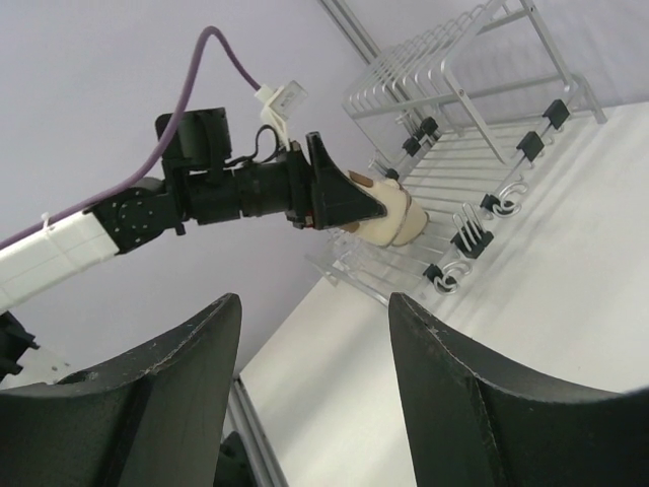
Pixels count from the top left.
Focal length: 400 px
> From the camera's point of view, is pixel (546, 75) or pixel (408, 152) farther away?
Pixel (408, 152).
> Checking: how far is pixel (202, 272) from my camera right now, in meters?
About 0.806 meters.
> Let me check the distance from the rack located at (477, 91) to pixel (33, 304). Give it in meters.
About 0.887 meters.
